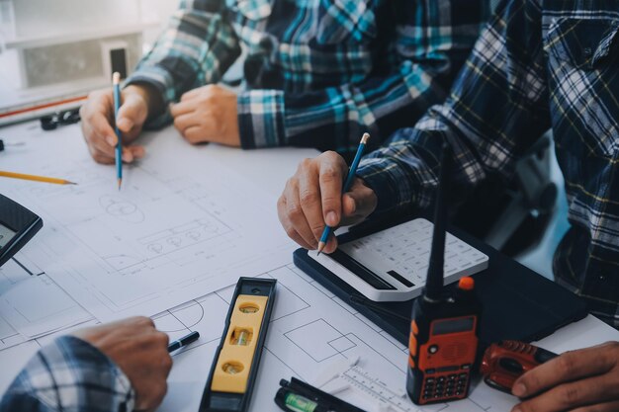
the two-way radio near (442, 321) physical width - 0.06 metres
the two-way radio near (442, 321)/the blue pencil near (345, 187) closer to camera - the two-way radio
length (the two-way radio near (442, 321)) - 0.23 metres
Distance (the blue pencil near (345, 187), the two-way radio near (442, 321)) - 0.28 metres
bigger in real life the white calculator near (398, 262) or the black tablet case near (493, 288) - the black tablet case
